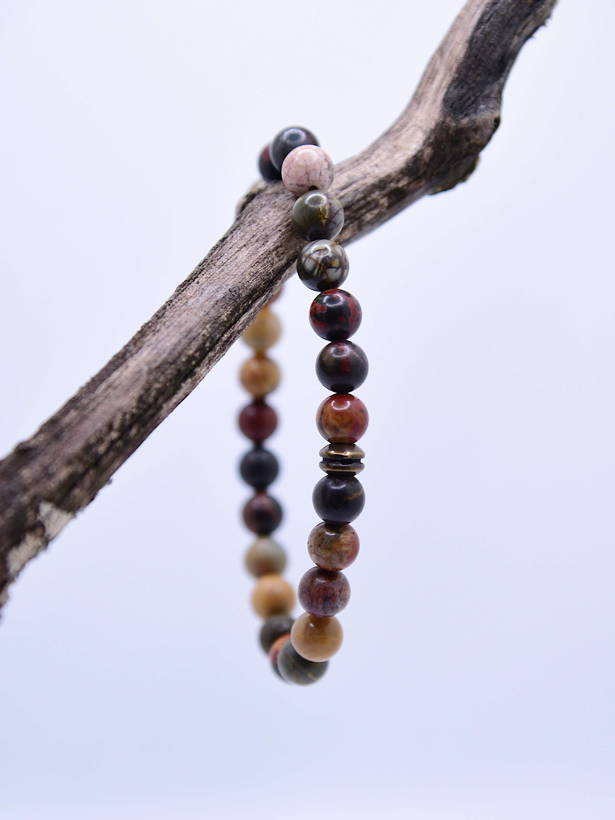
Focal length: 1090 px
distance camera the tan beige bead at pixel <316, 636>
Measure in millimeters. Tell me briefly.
About 174 millimeters.
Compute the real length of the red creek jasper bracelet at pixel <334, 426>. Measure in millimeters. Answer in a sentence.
My estimate is 86 millimeters.
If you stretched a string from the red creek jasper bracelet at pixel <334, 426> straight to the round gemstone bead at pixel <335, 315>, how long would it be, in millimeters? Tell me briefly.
Estimated: 17 millimeters.
